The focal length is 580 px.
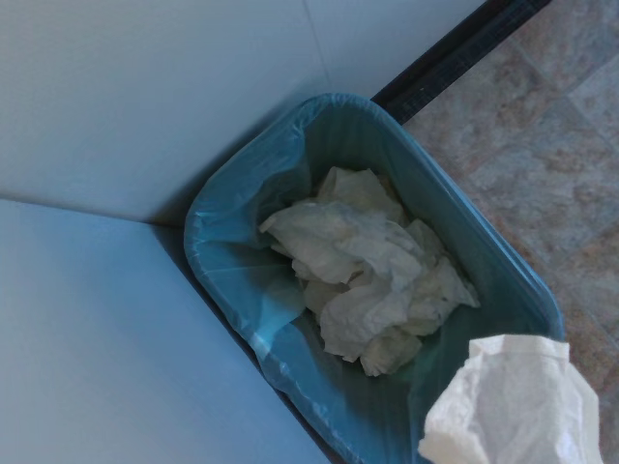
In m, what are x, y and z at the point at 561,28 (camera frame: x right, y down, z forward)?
(0.405, -0.344, 0.971)

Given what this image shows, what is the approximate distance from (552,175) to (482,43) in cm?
25.0

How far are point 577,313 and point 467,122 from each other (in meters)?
0.371

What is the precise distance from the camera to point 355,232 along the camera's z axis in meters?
0.699

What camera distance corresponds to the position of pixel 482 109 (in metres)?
0.992

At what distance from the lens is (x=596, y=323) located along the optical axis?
3.198 feet

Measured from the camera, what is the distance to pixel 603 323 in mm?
973

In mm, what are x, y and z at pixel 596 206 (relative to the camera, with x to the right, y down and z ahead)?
(462, -48, 969)

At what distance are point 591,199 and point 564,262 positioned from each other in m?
0.113

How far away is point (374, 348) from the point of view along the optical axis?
73.1 centimetres

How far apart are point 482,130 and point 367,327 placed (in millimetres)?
469

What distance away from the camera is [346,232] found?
2.295 ft

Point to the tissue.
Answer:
(513, 400)

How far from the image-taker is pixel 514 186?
0.988 metres

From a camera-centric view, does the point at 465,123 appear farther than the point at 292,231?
Yes

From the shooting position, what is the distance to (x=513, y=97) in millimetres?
985

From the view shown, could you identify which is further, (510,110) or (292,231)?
(510,110)
